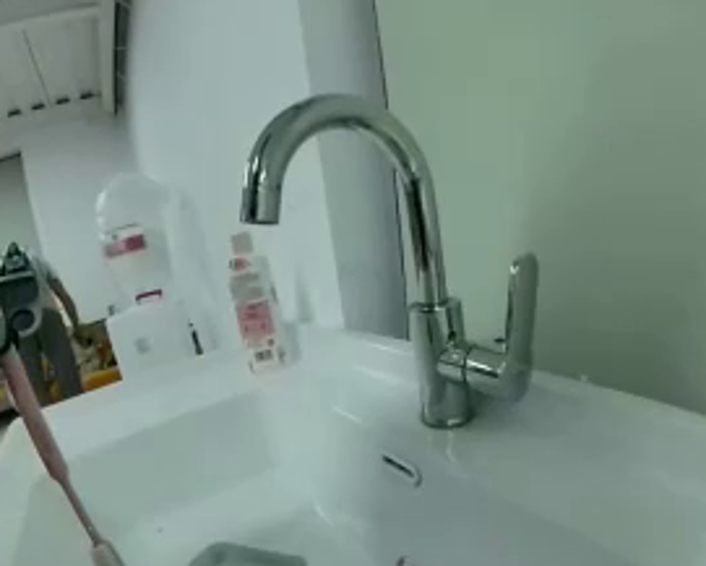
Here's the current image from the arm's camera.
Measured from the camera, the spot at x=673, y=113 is 29.4 centimeters away.
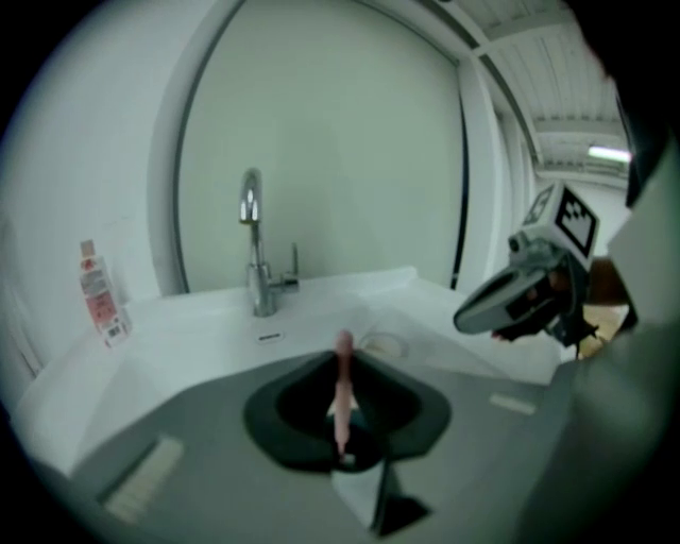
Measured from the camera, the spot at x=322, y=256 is 53.7 centimeters away.
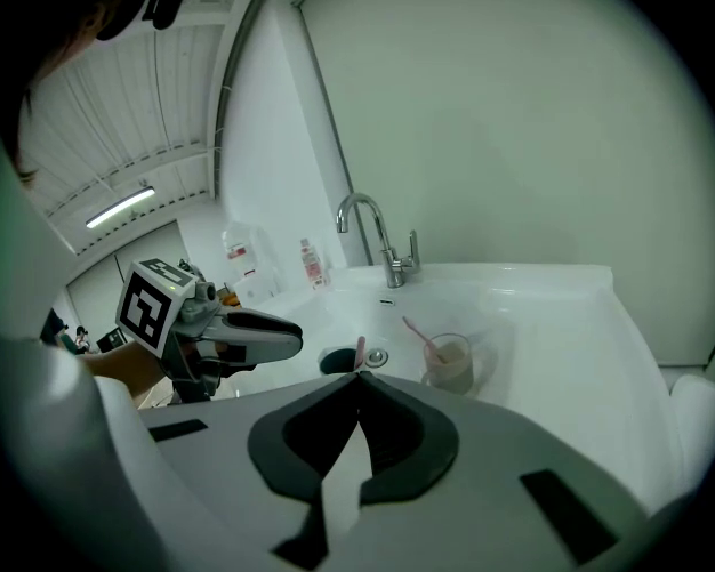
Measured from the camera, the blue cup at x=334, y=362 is 29.5 centimeters away.
